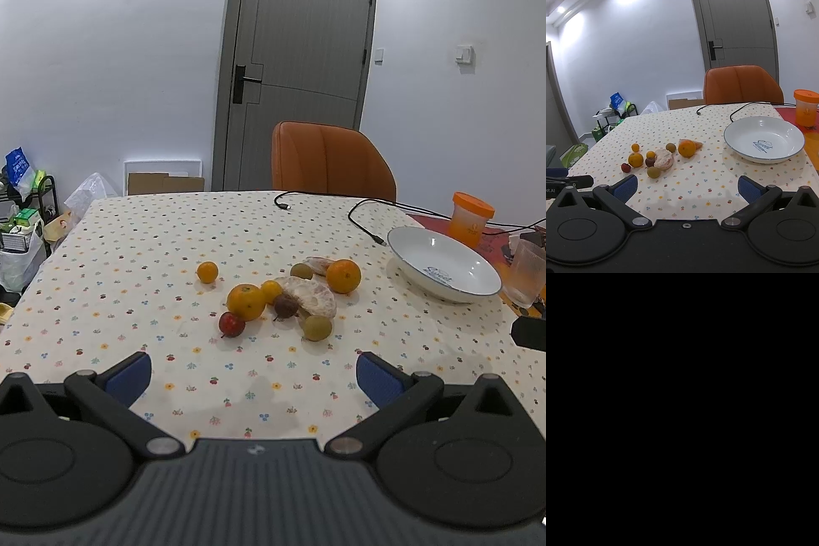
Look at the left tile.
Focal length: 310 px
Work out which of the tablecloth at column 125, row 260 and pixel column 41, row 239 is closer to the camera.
The tablecloth at column 125, row 260.
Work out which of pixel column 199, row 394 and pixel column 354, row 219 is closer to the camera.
Pixel column 199, row 394.
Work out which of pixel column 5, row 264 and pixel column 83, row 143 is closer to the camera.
Pixel column 5, row 264.
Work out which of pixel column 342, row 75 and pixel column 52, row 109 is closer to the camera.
Pixel column 52, row 109.
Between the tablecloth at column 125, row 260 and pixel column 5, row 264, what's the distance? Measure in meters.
1.51m.
